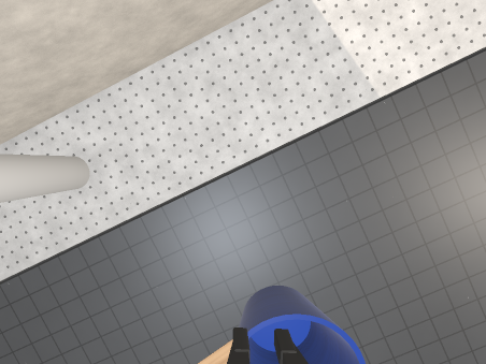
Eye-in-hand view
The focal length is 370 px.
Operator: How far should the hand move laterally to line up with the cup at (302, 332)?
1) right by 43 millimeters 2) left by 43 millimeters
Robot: 1) right by 43 millimeters
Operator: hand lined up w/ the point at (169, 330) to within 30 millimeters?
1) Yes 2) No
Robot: 2) No
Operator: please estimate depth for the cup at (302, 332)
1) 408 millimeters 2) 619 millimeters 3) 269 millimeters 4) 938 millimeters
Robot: 3) 269 millimeters
